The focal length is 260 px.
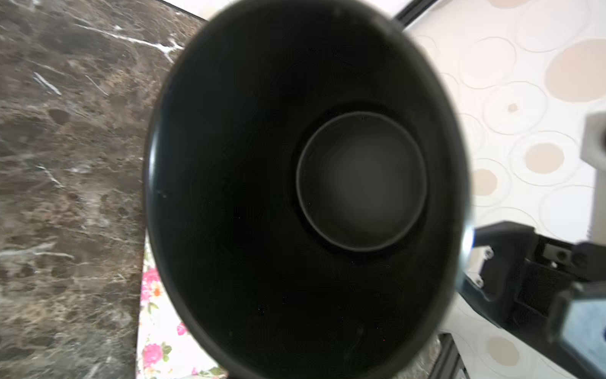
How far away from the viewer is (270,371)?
0.202ft

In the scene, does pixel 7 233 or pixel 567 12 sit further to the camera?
pixel 567 12

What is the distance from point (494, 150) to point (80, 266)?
736mm

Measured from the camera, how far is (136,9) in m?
0.352

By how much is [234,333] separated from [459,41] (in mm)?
761

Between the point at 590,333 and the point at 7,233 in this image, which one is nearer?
the point at 590,333

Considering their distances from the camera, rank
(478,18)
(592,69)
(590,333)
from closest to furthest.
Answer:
(590,333), (592,69), (478,18)

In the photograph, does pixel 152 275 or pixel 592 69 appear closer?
pixel 152 275

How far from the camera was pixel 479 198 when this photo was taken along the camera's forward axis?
0.610m

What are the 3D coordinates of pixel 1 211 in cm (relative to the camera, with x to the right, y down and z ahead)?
(-23.8, 1.6, 19.1)

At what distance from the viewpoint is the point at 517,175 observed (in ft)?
1.857

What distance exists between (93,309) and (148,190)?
21.1 cm

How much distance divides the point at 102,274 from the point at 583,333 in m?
0.305

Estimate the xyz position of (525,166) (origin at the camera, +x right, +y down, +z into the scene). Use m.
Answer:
(0.467, -0.046, 0.557)

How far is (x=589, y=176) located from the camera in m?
0.502

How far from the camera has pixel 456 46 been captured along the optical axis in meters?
0.617

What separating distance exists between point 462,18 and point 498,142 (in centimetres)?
28.5

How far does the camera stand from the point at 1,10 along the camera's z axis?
0.771ft

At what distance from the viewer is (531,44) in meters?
0.537

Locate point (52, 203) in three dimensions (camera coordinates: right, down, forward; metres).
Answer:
(-0.219, 0.011, 0.214)

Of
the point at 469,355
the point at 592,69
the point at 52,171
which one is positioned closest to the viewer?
the point at 52,171

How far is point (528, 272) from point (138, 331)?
12.24 inches

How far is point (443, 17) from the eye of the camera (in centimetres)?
63.0
